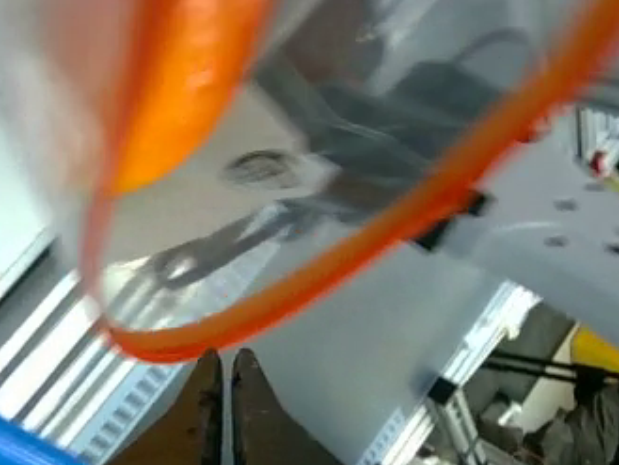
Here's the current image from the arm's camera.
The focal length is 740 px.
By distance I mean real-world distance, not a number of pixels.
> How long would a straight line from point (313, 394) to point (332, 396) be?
0.033 m
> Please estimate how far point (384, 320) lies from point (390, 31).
0.275 m
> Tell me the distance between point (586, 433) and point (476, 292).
1.913 m
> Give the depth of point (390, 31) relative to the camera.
0.516 m
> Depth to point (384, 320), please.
0.683 m
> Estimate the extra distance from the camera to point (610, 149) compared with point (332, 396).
0.311 m
